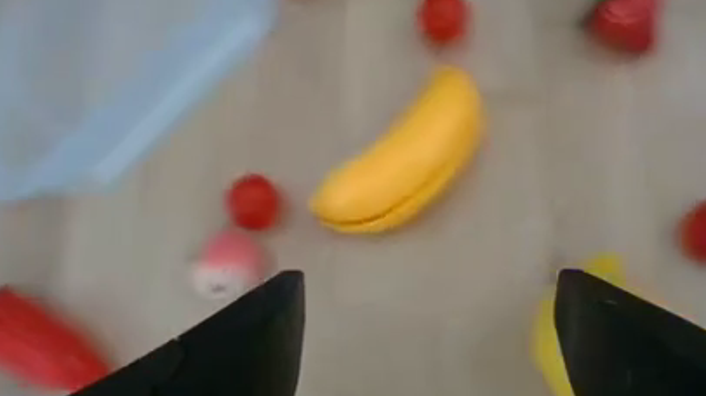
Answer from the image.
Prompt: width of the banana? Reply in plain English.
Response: Somewhere near 37 mm.

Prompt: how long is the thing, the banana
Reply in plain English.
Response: Roughly 87 mm.

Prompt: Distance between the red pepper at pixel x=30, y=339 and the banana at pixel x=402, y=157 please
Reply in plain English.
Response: roughly 179 mm

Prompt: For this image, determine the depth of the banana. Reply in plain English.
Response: Maybe 237 mm.

